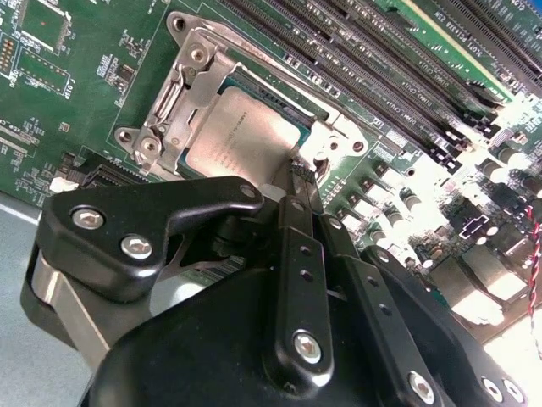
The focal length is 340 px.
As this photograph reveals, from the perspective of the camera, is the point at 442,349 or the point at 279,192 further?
the point at 279,192

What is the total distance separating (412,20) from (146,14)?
105 millimetres

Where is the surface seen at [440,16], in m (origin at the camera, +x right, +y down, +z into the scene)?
(0.069, -0.074, 0.134)

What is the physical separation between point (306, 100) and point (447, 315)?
100mm

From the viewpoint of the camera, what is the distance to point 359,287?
0.294 feet

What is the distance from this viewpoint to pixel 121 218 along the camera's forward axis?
0.256 feet

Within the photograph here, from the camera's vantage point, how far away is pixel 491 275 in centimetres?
17.4

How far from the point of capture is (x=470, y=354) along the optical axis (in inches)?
3.35

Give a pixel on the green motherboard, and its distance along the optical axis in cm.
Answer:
(77, 85), 14.5 cm

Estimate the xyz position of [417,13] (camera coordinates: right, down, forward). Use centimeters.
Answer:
(5.7, -7.2, 12.9)

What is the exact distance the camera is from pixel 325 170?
0.528 ft

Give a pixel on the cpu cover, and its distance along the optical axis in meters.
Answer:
(180,95), 0.142 meters

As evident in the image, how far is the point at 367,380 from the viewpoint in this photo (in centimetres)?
7.0

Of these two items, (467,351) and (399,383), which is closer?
(399,383)

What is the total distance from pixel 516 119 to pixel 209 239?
0.151 metres

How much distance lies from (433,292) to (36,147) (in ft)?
0.755

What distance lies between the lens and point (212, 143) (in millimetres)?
150

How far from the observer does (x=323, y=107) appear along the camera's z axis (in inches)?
5.88

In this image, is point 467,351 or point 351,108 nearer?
point 467,351
